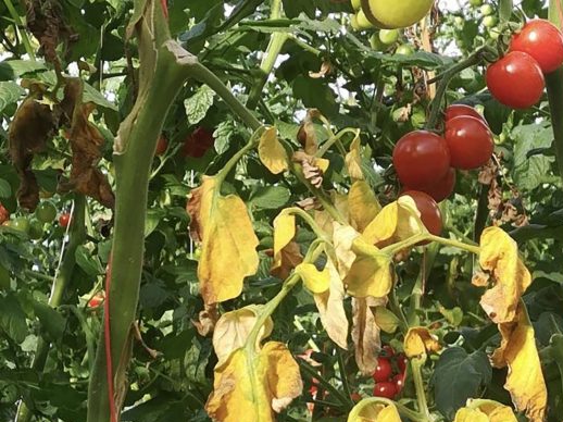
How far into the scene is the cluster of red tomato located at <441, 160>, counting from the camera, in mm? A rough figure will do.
816
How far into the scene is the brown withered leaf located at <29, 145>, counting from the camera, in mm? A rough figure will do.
770
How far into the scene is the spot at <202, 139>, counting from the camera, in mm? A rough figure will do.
1193
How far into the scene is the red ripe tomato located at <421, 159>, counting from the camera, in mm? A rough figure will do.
816
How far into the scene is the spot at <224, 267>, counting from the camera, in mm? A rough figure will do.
670
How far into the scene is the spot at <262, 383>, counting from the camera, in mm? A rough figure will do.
649
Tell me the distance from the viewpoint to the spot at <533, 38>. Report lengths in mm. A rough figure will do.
766
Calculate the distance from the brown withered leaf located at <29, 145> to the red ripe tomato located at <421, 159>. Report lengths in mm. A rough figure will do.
215
